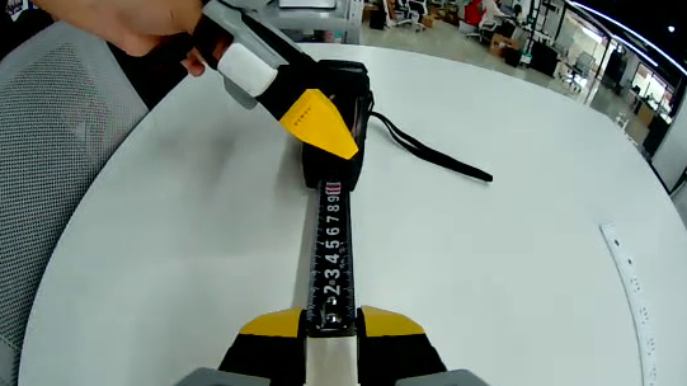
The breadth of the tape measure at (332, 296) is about 2 cm.
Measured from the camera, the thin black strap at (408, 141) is 26 cm away.
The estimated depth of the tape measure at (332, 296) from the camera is 12 cm.
